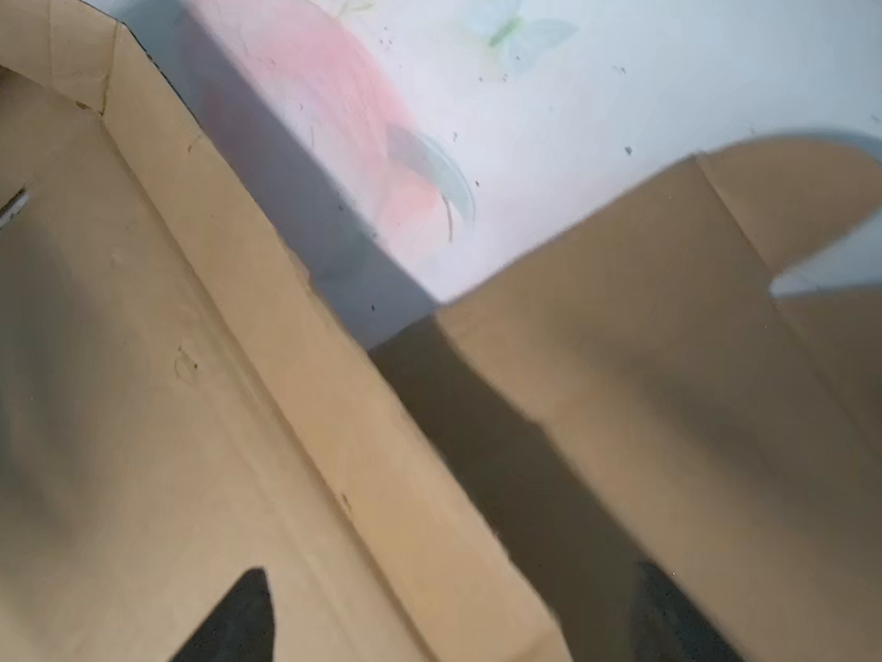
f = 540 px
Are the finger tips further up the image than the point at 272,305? No.
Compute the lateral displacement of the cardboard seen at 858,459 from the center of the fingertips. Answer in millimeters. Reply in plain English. Maybe 128 millimetres right.
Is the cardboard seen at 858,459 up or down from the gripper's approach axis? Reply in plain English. You'd move down.
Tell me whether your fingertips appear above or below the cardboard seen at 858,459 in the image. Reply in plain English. In the image, the fingertips are below the cardboard seen at 858,459.
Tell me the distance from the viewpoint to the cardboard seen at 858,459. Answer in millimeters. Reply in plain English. Estimated at 162 millimetres.
